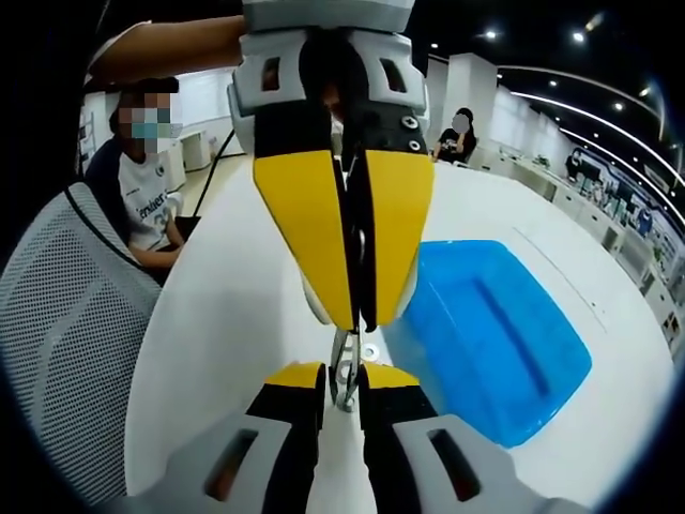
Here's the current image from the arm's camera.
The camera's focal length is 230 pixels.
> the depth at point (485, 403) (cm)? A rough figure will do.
approximately 9 cm
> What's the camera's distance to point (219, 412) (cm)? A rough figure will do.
approximately 11 cm
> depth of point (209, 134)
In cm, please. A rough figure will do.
approximately 332 cm
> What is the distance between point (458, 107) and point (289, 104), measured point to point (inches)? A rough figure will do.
approximately 177 in
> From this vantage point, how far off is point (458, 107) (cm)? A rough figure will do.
approximately 300 cm
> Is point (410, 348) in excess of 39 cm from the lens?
no
